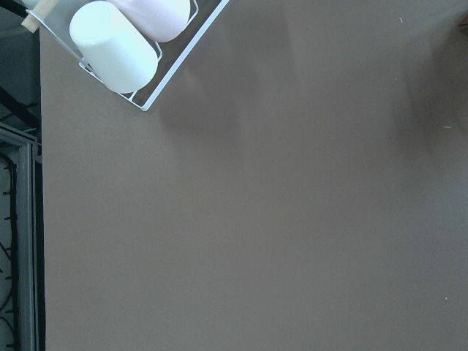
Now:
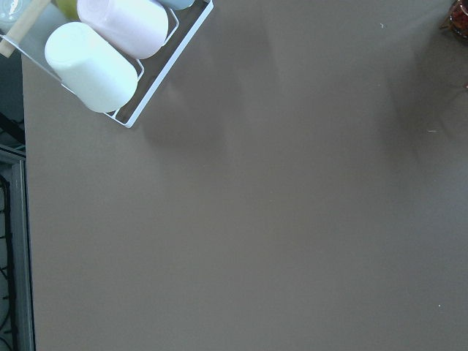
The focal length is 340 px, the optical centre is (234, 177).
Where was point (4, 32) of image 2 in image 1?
[30, 7]
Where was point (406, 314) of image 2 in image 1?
[412, 306]
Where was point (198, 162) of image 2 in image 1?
[212, 148]
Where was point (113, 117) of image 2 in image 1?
[130, 99]
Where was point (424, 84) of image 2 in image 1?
[441, 80]
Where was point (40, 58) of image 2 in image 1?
[63, 36]
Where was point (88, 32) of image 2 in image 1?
[113, 11]
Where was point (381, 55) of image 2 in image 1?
[399, 50]
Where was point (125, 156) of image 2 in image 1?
[140, 138]
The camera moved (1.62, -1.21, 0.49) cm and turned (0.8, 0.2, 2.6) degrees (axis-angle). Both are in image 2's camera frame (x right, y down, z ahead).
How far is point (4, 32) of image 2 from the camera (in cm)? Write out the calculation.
In image 1: (30, 7)
Lens distortion: small
Without the rotation = (30, 7) rotated by (-0.8, -0.2, -2.6) degrees = (22, 22)
Disparity in x = 22 - 4 = 18 px
Pixels from centre = 22 - 234 = -212 px
Depth = (focal length * move right - pixels from centre * move ahead) / disparity = (340 * 1.62 - (-212) * 0.49) / 18 = (550.8 - (-103.88)) / 18 = 654.68 / 18 = 36.4 cm
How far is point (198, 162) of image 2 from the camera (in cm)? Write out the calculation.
In image 1: (212, 148)
Lens distortion: small
Without the rotation = (212, 148) rotated by (-0.8, -0.2, -2.6) degrees = (210, 154)
Disparity in x = 210 - 198 = 12 px
Pixels from centre = 210 - 234 = -24 px
Depth = (focal length * move right - pixels from centre * move ahead) / disparity = (340 * 1.62 - (-24) * 0.49) / 12 = (550.8 - (-11.76)) / 12 = 562.56 / 12 = 46.9 cm
